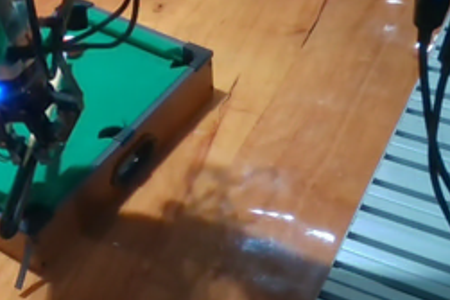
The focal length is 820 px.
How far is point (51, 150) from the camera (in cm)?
87.0
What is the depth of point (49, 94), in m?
0.798
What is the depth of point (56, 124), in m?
0.848
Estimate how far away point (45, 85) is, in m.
0.783
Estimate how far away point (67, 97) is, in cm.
80.7
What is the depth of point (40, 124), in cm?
82.9
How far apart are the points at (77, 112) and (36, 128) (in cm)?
4.9
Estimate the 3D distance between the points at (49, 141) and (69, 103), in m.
0.062
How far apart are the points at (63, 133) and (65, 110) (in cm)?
3.0
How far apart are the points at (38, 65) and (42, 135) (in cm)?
10.1
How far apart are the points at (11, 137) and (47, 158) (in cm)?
4.5
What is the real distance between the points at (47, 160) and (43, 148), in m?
0.024
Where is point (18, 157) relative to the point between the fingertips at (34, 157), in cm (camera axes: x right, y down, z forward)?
-1.4, 0.1, -1.4
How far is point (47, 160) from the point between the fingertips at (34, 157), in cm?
2.1
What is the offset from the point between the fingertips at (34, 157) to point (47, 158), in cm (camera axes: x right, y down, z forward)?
1.7, 0.2, -1.6
